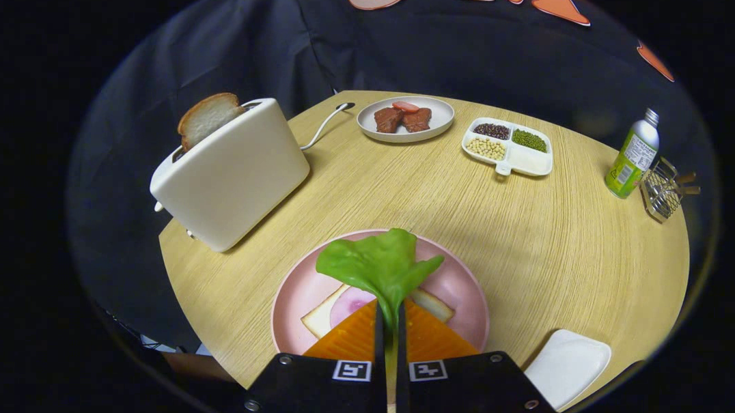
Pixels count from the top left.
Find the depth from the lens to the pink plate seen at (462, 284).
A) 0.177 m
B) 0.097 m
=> A)
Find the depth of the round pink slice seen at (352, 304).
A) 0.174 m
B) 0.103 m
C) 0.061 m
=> A)
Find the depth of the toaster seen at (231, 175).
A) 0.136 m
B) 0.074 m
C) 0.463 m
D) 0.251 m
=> D)
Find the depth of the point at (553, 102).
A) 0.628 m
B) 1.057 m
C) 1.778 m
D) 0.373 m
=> D)
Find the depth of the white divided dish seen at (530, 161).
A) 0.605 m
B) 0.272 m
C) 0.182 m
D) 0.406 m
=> B)
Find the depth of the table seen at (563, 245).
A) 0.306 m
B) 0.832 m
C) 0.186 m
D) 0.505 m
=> C)
